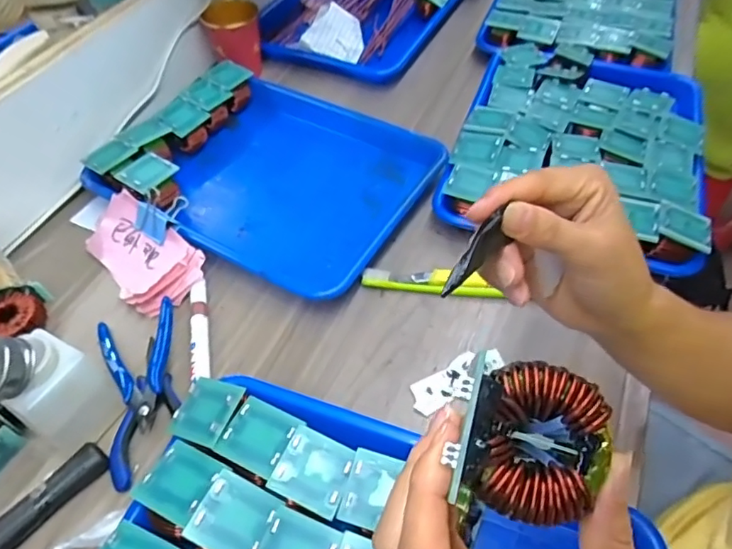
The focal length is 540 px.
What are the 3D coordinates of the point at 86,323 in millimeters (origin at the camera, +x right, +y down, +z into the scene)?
(-250, 44, 485)

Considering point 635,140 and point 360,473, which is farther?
point 635,140

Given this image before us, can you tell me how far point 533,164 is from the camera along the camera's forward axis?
1.796 feet

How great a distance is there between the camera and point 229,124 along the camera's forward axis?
659 millimetres

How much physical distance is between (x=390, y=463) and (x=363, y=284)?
0.189 meters

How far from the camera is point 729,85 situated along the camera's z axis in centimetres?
102.4

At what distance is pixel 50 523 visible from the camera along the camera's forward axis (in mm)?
376

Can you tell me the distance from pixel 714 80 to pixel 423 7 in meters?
0.612

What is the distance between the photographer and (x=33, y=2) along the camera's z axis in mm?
608

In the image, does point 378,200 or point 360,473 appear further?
point 378,200

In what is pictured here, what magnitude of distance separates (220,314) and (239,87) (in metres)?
0.312

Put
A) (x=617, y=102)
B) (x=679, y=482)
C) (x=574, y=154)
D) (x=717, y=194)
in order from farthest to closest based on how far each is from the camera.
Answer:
(x=717, y=194), (x=617, y=102), (x=574, y=154), (x=679, y=482)

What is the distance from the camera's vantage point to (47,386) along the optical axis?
354 mm

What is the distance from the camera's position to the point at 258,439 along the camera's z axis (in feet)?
1.190

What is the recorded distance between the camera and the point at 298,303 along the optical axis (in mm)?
494

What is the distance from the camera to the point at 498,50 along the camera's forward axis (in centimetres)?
69.7

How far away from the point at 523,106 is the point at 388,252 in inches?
9.34

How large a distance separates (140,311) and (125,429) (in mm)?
116

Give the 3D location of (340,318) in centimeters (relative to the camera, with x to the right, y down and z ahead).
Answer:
(-2.3, 3.9, 48.5)

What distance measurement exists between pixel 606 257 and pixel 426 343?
235 mm

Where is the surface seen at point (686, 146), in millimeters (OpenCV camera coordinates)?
(328, -131, 552)

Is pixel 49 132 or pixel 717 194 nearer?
pixel 49 132

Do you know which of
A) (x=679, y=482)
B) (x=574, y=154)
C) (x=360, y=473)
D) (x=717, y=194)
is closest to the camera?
(x=360, y=473)
